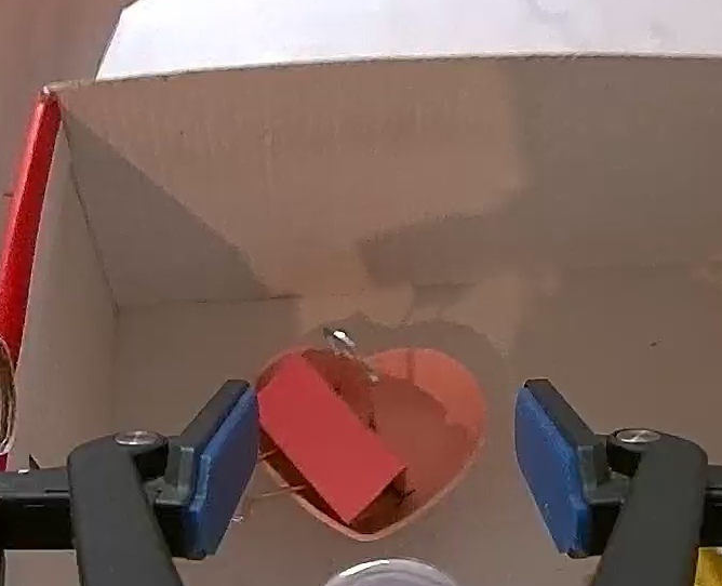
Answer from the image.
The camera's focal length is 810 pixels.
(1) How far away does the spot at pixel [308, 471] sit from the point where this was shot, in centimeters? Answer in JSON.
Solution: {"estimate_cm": 24.0}
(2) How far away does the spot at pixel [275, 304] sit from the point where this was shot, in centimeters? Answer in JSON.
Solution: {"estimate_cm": 30.8}
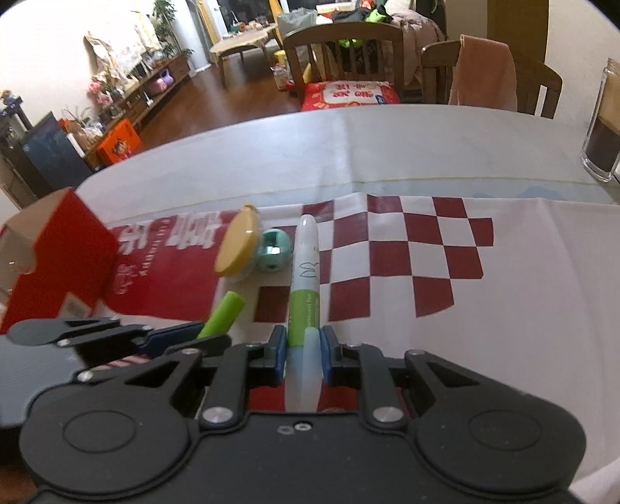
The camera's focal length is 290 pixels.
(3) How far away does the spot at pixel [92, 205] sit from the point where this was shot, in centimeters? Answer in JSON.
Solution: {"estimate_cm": 42.0}
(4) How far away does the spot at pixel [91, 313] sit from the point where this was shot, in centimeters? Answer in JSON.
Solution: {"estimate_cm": 26.4}
